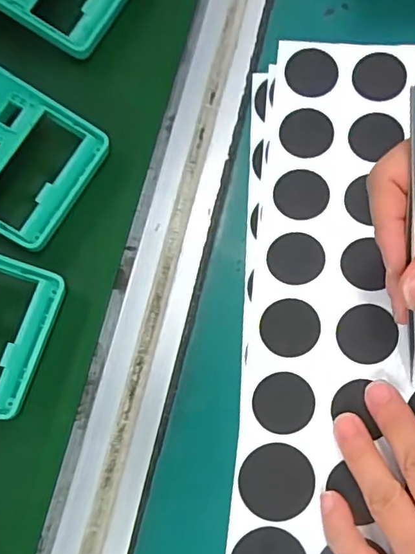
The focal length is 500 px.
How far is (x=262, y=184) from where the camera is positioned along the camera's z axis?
0.282 m

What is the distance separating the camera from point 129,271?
0.288 m

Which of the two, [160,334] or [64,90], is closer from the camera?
[160,334]

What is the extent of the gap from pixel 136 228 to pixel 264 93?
0.106 metres

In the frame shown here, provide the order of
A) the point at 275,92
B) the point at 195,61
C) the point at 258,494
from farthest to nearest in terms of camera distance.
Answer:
1. the point at 195,61
2. the point at 275,92
3. the point at 258,494

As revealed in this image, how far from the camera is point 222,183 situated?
0.958 ft

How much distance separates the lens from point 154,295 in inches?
10.63

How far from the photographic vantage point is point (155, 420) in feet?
0.795

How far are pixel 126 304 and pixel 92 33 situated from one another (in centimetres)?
17.4

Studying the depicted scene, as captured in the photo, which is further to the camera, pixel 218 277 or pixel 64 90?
pixel 64 90

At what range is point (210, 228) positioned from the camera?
11.06 inches

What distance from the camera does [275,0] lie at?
0.334m

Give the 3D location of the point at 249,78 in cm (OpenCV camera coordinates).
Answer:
(2.7, -11.3, 31.6)

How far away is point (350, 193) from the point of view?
268 millimetres

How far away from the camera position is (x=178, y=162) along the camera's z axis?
1.000 ft

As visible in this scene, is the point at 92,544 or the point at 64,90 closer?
the point at 92,544

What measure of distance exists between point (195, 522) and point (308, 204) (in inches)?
6.89

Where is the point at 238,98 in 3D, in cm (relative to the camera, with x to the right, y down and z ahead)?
(2.0, -10.1, 31.3)

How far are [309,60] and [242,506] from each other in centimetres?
24.3

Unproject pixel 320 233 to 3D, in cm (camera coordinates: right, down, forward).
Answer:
(5.9, -2.1, 26.1)

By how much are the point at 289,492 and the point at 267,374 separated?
0.057m

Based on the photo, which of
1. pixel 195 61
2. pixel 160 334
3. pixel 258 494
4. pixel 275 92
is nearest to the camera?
pixel 258 494

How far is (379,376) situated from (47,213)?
0.658ft
